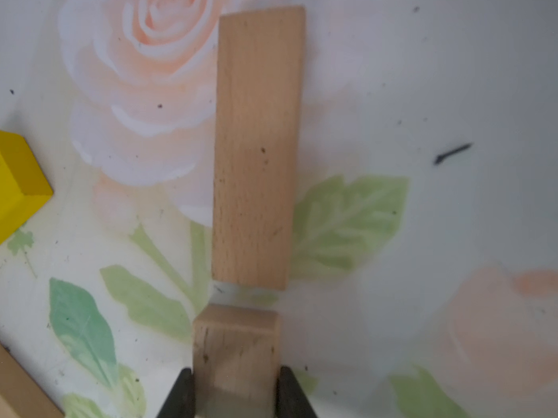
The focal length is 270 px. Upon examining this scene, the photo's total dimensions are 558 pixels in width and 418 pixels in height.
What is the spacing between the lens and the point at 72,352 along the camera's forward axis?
0.354 ft

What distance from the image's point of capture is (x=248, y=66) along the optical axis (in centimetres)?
7.9

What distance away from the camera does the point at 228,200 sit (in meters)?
0.082

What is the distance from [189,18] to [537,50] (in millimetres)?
103

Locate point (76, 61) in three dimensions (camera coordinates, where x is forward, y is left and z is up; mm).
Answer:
(98, 81, 55)

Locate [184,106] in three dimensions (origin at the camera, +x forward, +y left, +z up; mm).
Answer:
(96, 35, 35)

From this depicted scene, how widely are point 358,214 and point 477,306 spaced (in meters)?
0.044

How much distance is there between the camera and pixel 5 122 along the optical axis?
103 millimetres

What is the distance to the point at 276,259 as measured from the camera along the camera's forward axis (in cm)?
8.3

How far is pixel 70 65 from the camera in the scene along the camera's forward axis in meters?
0.098

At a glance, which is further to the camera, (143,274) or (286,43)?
(143,274)

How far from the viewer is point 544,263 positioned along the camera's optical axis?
90 mm

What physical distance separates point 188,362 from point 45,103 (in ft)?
0.388

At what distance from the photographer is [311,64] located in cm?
9.2

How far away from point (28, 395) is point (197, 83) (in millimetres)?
159

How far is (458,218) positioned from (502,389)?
0.172ft

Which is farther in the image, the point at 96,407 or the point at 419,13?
the point at 96,407

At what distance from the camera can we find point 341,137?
0.092m

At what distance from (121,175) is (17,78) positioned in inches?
2.49

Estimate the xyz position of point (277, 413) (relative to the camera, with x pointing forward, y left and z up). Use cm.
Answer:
(8.8, 0.1, -6.4)
